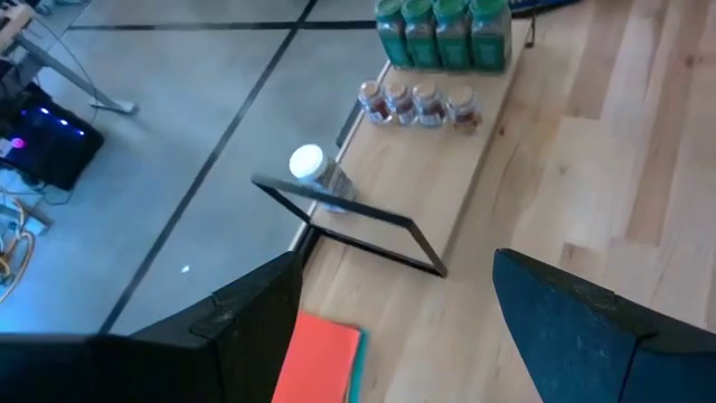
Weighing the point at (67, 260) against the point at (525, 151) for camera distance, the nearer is the point at (525, 151).
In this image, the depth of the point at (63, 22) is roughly 406 centimetres.
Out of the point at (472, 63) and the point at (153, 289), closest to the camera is the point at (472, 63).
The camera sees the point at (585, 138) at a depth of 47 centimetres.
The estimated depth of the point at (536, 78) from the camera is 54 centimetres.
